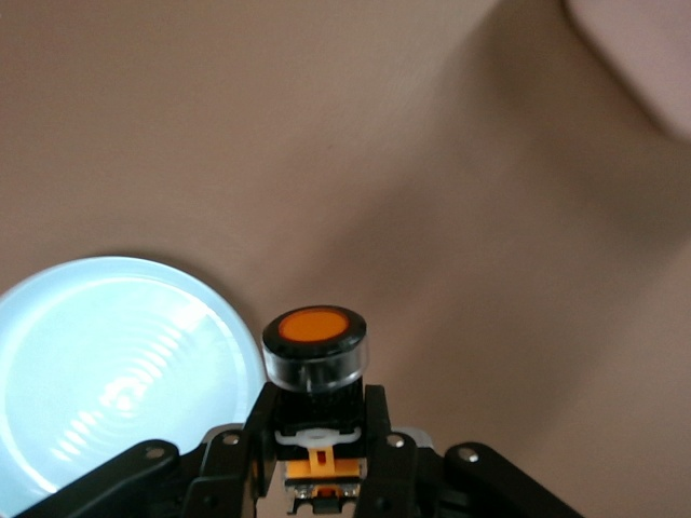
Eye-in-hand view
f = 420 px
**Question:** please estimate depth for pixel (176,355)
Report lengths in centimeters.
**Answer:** It's roughly 28.0 centimeters from the lens.

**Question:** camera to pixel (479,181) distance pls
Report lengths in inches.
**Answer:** Estimated at 12.7 inches.

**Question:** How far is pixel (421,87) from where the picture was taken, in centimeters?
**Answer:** That's 31.3 centimeters.

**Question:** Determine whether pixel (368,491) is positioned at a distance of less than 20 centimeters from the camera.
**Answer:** yes

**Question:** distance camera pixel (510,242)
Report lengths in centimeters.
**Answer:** About 32.7 centimeters.

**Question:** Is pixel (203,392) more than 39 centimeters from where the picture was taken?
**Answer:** no

